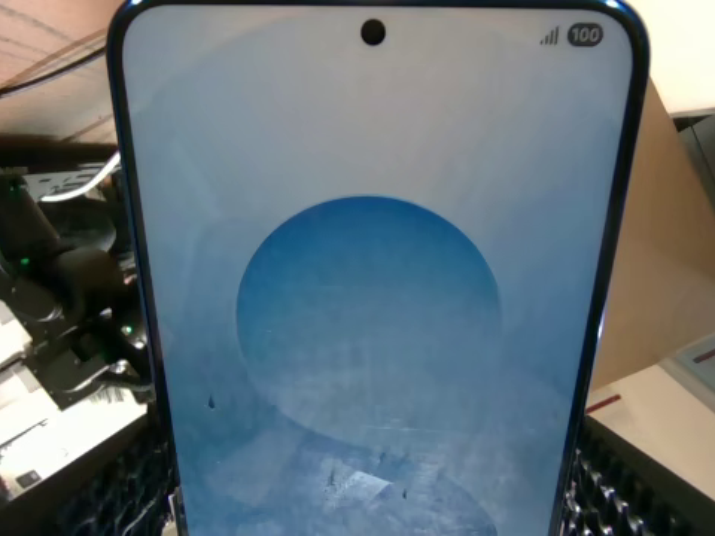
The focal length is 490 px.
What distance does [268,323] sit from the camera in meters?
0.081

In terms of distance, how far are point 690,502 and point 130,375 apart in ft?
1.320

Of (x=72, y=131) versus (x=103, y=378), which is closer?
(x=103, y=378)

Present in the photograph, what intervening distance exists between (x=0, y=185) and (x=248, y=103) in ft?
1.414

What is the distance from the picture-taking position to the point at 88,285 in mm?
386

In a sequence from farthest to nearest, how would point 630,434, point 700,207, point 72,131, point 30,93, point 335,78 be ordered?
point 630,434, point 700,207, point 72,131, point 30,93, point 335,78

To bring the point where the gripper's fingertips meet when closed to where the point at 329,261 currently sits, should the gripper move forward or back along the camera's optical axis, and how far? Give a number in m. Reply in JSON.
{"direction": "back", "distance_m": 0.018}

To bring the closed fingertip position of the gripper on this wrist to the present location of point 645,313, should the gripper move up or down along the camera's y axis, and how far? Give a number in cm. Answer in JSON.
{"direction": "down", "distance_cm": 5.1}

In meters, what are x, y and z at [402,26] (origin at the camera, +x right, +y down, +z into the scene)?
(0.006, -0.033, 0.066)

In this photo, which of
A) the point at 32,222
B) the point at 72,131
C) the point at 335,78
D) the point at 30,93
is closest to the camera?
the point at 335,78

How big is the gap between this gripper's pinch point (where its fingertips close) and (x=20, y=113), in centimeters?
42.2

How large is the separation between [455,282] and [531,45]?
36 mm

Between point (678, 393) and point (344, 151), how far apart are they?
9.991 ft

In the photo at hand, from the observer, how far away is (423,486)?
0.090 meters

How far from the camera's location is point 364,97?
2.73 inches

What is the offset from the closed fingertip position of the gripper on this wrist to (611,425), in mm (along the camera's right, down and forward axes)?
(1406, 837, 2530)

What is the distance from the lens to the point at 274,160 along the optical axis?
0.073 meters

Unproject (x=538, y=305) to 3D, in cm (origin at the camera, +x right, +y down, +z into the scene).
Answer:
(3.0, 0.6, 7.9)

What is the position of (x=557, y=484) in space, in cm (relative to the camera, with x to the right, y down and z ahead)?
(3.8, 4.1, 8.9)

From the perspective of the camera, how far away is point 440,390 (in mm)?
84

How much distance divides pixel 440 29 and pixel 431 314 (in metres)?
0.043

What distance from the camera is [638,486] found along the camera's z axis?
0.067 metres

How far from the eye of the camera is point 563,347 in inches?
3.18

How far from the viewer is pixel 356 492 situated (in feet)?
0.298

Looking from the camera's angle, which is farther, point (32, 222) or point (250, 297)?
point (32, 222)

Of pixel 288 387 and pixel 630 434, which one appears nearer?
pixel 288 387

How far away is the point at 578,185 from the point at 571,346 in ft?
0.089
